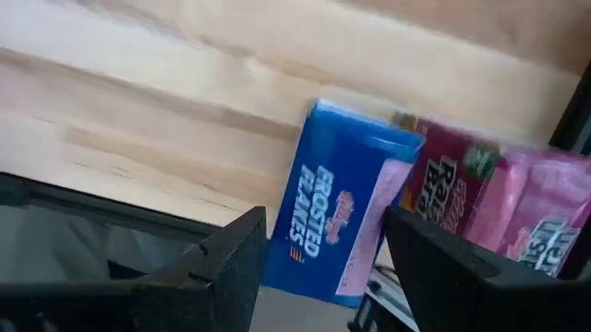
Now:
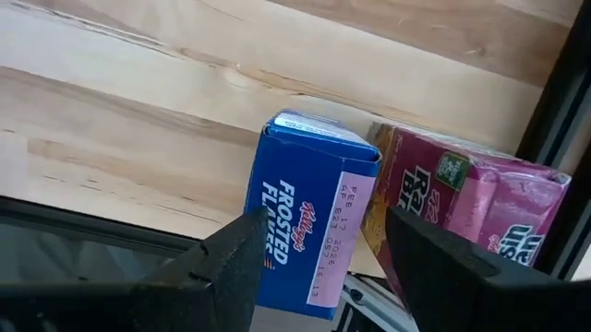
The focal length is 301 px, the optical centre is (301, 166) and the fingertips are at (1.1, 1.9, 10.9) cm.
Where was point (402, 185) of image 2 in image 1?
[425, 177]
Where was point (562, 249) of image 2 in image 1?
out of view
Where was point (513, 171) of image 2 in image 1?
[546, 161]
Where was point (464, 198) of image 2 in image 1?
[493, 190]
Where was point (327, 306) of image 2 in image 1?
[355, 296]
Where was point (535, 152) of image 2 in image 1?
[570, 143]
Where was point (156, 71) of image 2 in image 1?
[179, 60]
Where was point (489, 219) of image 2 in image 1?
[519, 212]
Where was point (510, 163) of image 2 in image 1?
[542, 154]
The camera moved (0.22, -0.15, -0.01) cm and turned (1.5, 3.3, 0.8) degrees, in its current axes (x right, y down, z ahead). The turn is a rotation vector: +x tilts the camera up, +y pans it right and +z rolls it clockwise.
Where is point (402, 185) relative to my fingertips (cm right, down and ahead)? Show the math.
Same point in image 1: (425, 177)
Lens distortion: small
Corrected for the turn = (425, 177) rotated by (-1.5, -3.3, -0.8) degrees = (405, 183)
Parallax in x = 405 − 402 = 3 px, too small to triangulate
Estimated depth ≈ 15.4 cm
Right of the camera = (x − centre x) × depth / focal length = (402 − 301) × 15.4 / 301 = 5.2 cm
Down from the camera = (y − centre y) × depth / focal length = (185 − 166) × 15.4 / 301 = 1.0 cm
From the fingertips = (right, down, depth) − fingertips = (5.2, 1.0, 15.4) − (1.1, 1.9, 10.9) = (4.1, -0.9, 4.5) cm
Between the fingers? no
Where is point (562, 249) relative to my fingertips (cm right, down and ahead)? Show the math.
Same point in image 1: out of view, so can't triangulate
Estimated depth ≈ 22.9 cm
Right of the camera ≈ 20.1 cm
Down from the camera ≈ 6.4 cm
From the fingertips = (right, down, depth) − fingertips = (20.1, 6.4, 22.9) − (1.1, 1.9, 10.9) = (19.0, 4.5, 12.0) cm
Between the fingers? no
